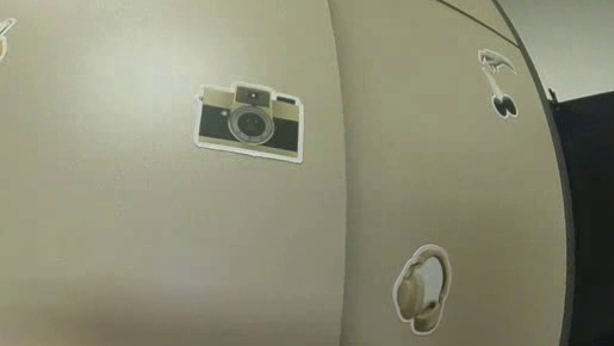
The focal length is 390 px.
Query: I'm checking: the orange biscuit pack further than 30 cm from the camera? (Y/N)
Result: The camera can't see the orange biscuit pack from here.
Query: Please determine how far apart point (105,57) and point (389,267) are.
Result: About 16.3 cm.
